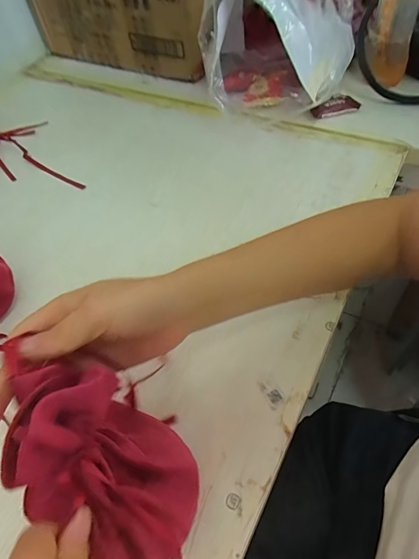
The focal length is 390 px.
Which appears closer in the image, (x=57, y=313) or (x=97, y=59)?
(x=57, y=313)

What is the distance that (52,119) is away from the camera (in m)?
0.630

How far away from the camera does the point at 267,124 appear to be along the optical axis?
1.857 ft

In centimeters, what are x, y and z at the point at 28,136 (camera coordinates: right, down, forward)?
(-26.5, -21.0, 59.8)

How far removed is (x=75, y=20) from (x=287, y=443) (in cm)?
74.6

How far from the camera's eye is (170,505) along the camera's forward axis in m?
0.230

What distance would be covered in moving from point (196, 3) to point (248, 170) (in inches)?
10.79

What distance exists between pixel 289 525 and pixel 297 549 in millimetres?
20

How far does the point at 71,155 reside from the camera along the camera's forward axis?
55.2cm

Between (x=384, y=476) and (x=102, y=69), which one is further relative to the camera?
(x=102, y=69)

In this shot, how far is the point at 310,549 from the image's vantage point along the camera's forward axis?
1.178 feet

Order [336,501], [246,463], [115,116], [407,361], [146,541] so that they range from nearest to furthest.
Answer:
1. [146,541]
2. [246,463]
3. [336,501]
4. [115,116]
5. [407,361]

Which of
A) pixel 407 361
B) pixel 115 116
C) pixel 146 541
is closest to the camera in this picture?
pixel 146 541

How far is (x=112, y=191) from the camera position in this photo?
50.4 cm

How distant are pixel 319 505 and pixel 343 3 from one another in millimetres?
671

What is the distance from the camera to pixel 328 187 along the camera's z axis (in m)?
0.468

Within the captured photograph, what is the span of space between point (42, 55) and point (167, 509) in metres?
0.827

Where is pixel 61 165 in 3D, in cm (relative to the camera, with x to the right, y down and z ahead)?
(-19.9, -15.3, 54.4)

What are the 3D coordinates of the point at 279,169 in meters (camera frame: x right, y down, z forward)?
(0.090, -0.140, 0.499)

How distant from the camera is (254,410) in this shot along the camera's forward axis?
308 mm

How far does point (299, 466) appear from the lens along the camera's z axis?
401 millimetres

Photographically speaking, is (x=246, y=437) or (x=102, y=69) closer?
(x=246, y=437)

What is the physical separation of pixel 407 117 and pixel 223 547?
2.017ft
